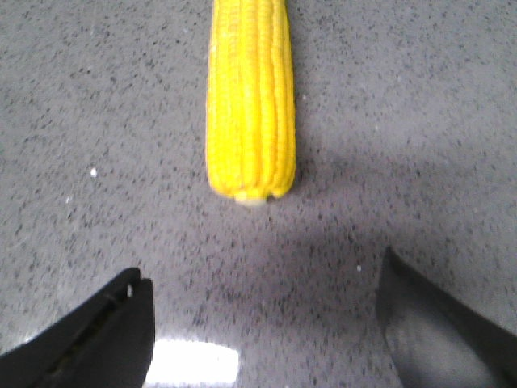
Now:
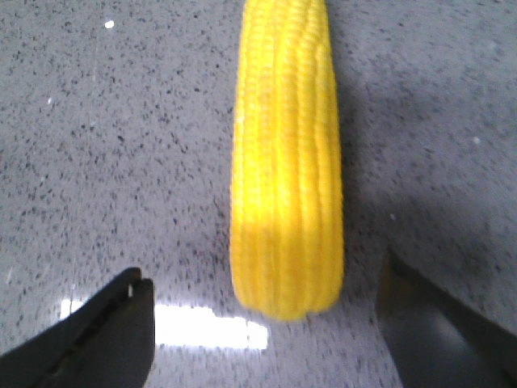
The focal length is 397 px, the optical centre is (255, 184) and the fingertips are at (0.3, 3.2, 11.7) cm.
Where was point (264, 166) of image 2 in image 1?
[233, 76]
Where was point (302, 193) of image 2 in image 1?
[262, 95]
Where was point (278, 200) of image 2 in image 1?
[244, 99]
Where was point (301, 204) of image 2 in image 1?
[261, 103]
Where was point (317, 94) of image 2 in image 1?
[273, 26]
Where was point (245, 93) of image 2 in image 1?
[217, 27]
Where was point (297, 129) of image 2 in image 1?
[258, 49]
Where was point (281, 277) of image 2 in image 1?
[246, 154]
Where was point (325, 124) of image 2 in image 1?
[280, 48]
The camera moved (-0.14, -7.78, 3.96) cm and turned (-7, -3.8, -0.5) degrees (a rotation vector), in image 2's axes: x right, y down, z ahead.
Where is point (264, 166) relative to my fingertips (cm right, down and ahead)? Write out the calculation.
Match in image 1: (233, 76)
Lens distortion: small
Corrected for the turn = (233, 76) rotated by (7, 3.8, 0.5) degrees = (260, 22)
Shift in y = 22 − 166 = -144 px
Pixels from centre = 22 − 184 = -162 px
Depth = (focal length × move down − pixels from centre × move ahead) / shift = (397 × (-7.78) − (-162) × 3.96) / (-144) = (-3088.66 − (-641.52)) / (-144) = -2447.14 / (-144) = 17.0 cm
Right of the camera = (x − centre x) × depth / focal length = (264 − 255) × 17.0 / 397 = 0.4 cm
Down from the camera = (y − centre y) × depth / focal length = (166 − 184) × 17.0 / 397 = -0.8 cm
Offset = (right, down, depth) − fingertips = (0.4, -0.8, 17.0) − (0.3, 3.2, 11.7) = (0.1, -4.0, 5.3) cm
Between the fingers? no
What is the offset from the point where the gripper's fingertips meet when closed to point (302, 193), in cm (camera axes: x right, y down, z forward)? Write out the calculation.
Match in image 1: (262, 95)
Lens distortion: small
Corrected for the turn = (262, 95) rotated by (7, 3.8, 0.5) degrees = (290, 42)
Shift in y = 42 − 193 = -151 px
Pixels from centre = 42 − 184 = -142 px
Depth = (focal length × move down − pixels from centre × move ahead) / shift = (397 × (-7.78) − (-142) × 3.96) / (-151) = (-3088.66 − (-562.32)) / (-151) = -2526.34 / (-151) = 16.7 cm
Right of the camera = (x − centre x) × depth / focal length = (302 − 255) × 16.7 / 397 = 2.0 cm
Down from the camera = (y − centre y) × depth / focal length = (193 − 184) × 16.7 / 397 = 0.4 cm
Offset = (right, down, depth) − fingertips = (2.0, 0.4, 16.7) − (0.3, 3.2, 11.7) = (1.7, -2.8, 5.0) cm
Between the fingers? no
